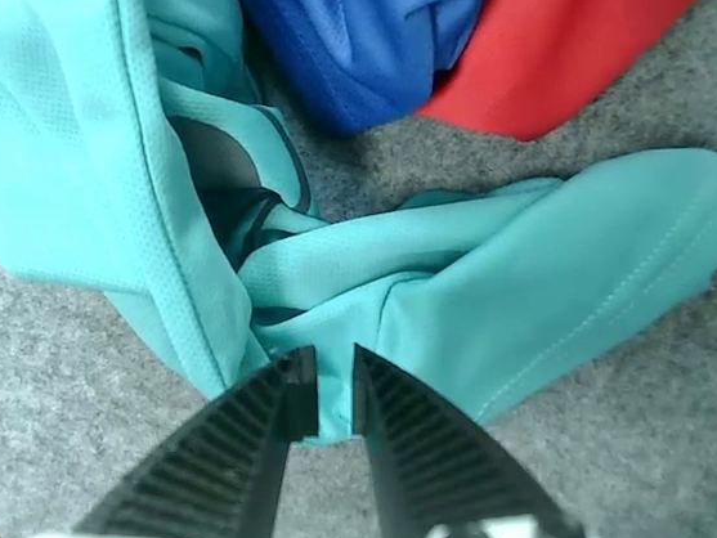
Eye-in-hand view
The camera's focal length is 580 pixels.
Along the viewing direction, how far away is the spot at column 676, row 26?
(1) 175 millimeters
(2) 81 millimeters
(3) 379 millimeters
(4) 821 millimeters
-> (1) 175 millimeters
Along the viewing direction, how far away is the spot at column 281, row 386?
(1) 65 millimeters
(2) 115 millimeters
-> (2) 115 millimeters
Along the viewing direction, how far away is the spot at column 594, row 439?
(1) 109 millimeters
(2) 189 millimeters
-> (2) 189 millimeters
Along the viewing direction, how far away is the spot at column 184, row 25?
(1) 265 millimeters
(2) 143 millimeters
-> (2) 143 millimeters
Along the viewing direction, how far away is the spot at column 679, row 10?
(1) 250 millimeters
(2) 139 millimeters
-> (2) 139 millimeters
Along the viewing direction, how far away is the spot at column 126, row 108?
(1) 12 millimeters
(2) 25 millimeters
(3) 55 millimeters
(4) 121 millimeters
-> (4) 121 millimeters
